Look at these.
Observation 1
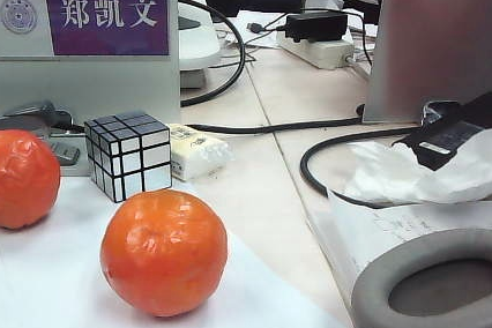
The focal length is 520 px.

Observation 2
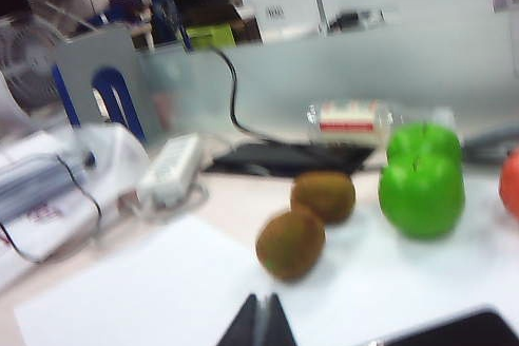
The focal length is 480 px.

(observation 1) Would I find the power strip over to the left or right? right
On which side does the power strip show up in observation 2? left
